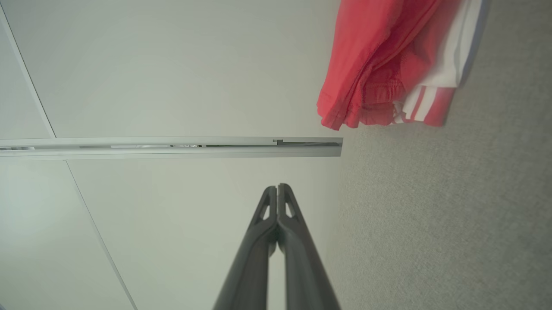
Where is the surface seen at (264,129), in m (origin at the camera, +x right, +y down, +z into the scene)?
(-0.038, -0.143, 0.715)

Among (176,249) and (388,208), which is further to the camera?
(176,249)

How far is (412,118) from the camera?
186mm

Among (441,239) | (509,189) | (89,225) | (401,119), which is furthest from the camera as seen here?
(89,225)

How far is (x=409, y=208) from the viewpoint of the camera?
0.204 m

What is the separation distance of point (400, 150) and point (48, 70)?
3.164 ft

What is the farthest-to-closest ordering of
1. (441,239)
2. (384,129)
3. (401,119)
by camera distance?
(384,129)
(401,119)
(441,239)

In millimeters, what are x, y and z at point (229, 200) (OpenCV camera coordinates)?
(-175, 110, 808)

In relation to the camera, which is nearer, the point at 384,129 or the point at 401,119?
the point at 401,119

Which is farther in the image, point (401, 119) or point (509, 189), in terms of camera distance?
point (401, 119)

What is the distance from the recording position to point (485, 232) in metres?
0.134

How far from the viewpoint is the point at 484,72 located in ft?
0.451

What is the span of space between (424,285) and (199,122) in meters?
0.697

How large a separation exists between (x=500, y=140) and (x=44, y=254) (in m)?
1.358

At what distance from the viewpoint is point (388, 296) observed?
22.7 cm

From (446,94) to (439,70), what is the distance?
0.020 m

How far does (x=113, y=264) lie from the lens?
2.911 ft

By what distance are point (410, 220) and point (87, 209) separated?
1.047 meters

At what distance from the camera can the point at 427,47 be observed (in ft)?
0.535

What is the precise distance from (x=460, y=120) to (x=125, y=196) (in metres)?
0.955

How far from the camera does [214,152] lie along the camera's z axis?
2.387ft

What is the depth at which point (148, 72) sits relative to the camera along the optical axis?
2.097 feet

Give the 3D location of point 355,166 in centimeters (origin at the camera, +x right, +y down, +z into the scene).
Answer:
(12.8, -0.8, 34.2)
